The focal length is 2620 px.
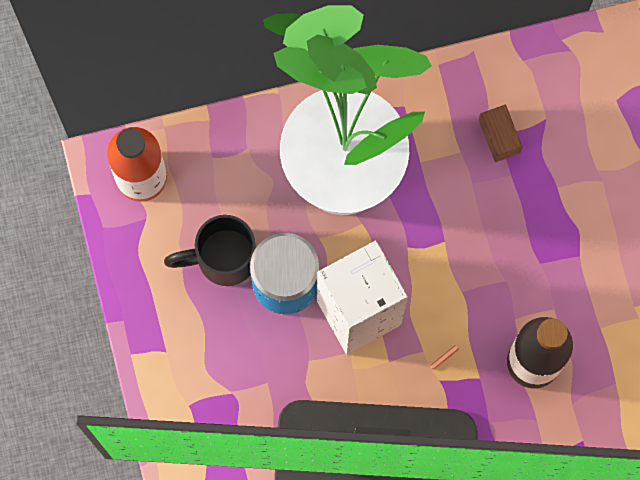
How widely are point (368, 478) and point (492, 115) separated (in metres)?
0.426

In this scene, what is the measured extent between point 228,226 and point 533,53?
15.76 inches

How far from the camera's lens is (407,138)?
2.823m

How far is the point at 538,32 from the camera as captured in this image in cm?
297.3

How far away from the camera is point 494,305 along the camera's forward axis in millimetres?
2918

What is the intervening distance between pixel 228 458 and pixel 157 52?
65.4cm

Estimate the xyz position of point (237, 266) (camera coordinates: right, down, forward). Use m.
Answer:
(-0.092, 0.030, 2.921)

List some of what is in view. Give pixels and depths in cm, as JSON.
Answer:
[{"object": "can", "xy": [284, 273], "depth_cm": 281.2}, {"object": "bottle", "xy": [539, 352], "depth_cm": 273.1}]

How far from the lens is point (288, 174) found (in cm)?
281.6

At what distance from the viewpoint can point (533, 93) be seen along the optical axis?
2.961m

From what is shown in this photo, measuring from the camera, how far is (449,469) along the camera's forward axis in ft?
8.622

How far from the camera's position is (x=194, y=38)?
310.6 cm

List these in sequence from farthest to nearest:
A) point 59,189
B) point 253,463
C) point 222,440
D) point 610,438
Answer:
point 59,189
point 610,438
point 253,463
point 222,440

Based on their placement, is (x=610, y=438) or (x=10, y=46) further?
(x=10, y=46)

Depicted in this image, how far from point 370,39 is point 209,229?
536 mm

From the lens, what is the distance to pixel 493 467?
101.49 inches

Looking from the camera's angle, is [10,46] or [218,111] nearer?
[218,111]

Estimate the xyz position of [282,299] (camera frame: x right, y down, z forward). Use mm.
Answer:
(-40, 64, 2811)
